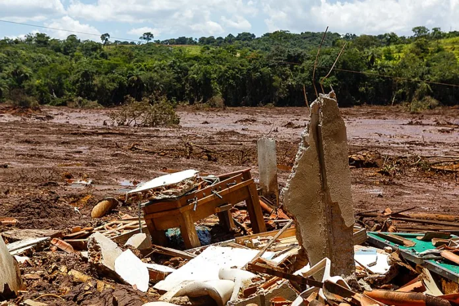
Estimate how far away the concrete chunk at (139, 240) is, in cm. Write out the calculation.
Endpoints: (123, 245), (151, 244)
True size ~ 39.0 cm
Size in the image = sqrt((151 - 123)**2 + (245 - 244)**2) = 28 px
Focal length ~ 520 px
Distance = focal length * true size / size in the image = 520 * 39.0 / 28 = 724.3 cm
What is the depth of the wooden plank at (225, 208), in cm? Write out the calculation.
Endpoints: (215, 209), (232, 207)
True size ~ 25.9 cm
Size in the image = sqrt((232 - 215)**2 + (209 - 207)**2) = 17 px
Distance = focal length * true size / size in the image = 520 * 25.9 / 17 = 792.2 cm
